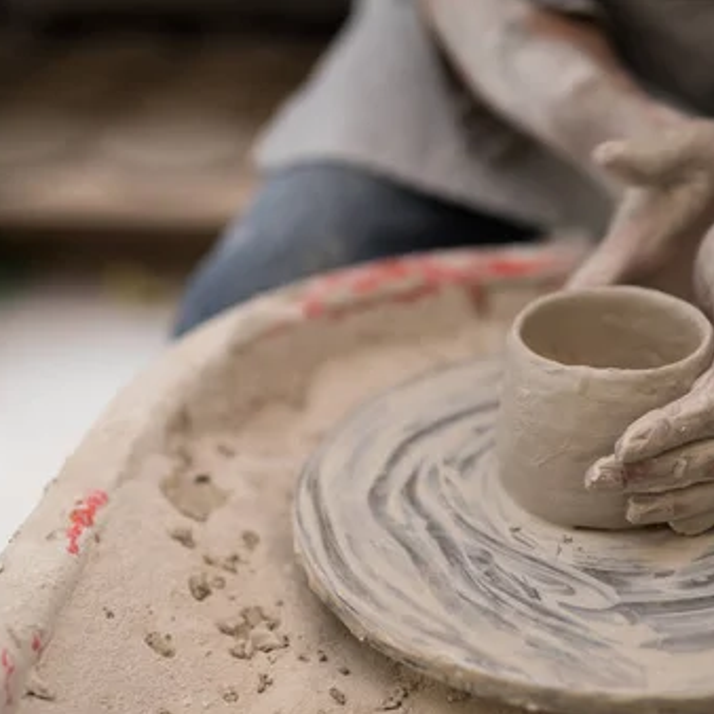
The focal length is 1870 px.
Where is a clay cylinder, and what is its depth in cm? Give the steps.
Location: (588, 391)
Edges: (518, 503), (651, 292)
Span in the image = √((651 − 518)² + (503 − 292)²) = 249 px
Physical span ≈ 11.0 cm
Depth = focal length × physical span ÷ span in the image = 1870 × 11.0 ÷ 249 = 82.6 cm
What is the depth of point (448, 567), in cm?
81.0
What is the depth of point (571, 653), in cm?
76.1
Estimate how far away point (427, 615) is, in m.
0.781
